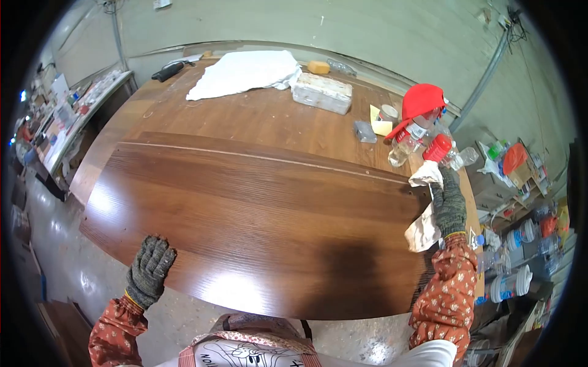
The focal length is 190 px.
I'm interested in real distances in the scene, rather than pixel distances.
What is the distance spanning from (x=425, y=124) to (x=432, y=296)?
557mm

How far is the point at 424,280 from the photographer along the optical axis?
0.323m

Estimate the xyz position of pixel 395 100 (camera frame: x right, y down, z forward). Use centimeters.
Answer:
(57.9, -49.8, 89.9)

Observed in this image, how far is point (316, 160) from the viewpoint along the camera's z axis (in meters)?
0.456

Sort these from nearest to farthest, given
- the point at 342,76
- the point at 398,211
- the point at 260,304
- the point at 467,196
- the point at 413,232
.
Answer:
the point at 260,304, the point at 413,232, the point at 398,211, the point at 467,196, the point at 342,76

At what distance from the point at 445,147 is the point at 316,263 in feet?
2.233

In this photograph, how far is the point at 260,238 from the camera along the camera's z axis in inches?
13.52

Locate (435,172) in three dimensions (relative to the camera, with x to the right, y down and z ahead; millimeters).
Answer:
(298, -29, 319)

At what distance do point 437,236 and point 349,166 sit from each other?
0.287 metres

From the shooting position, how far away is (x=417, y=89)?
1.519 feet

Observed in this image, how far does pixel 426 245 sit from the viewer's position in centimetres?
35.0

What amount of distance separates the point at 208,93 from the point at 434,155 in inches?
40.76

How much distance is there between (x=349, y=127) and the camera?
27.71 inches

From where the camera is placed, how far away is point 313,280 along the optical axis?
31.1 cm

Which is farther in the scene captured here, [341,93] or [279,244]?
[341,93]

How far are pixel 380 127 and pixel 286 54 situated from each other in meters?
0.650

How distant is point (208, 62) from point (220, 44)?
0.617 feet

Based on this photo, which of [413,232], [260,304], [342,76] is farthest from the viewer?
[342,76]

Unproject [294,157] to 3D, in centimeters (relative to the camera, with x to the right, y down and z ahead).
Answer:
(-0.3, -6.8, 45.0)

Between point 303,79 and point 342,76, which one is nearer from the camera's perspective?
point 303,79

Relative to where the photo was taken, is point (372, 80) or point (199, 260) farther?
point (372, 80)

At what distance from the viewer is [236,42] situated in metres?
0.962

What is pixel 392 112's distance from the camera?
650 millimetres
